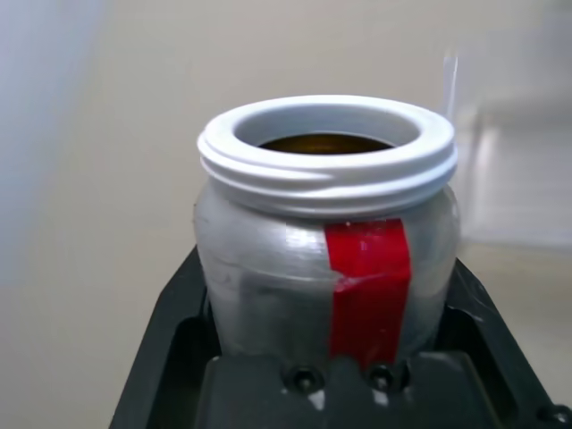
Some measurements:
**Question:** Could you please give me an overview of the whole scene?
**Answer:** A black gripper at the bottom of the view is holding a silvery container with a white rim and a red strip on its side. Behind it is a plain beige surface, out of focus, with a pale, translucent-looking shape on the right.

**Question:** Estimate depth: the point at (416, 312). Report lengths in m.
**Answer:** 0.071m

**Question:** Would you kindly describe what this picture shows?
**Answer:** A silvery, rounded container with a white threaded rim and a strip of red tape is held by a black gripper in front of a blurry, pale background.

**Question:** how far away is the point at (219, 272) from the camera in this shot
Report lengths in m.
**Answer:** 0.074m

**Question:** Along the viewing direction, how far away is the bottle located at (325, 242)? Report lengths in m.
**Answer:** 0.066m

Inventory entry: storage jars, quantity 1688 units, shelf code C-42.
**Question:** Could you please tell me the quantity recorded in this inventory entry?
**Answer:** 1688 units

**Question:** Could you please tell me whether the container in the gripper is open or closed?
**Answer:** The container is open at the top, with no lid on it.

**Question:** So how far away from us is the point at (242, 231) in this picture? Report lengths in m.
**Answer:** 0.069m

